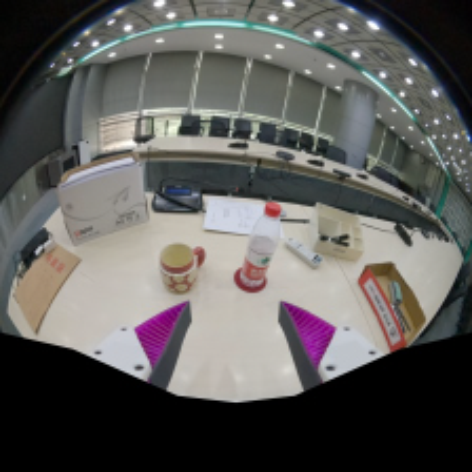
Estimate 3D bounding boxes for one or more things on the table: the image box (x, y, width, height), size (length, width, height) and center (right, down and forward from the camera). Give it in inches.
1. red patterned mug: [160, 242, 46, 51], [4.5, 3.4, 3.7], [-5.0, 3.0, 16.7] in

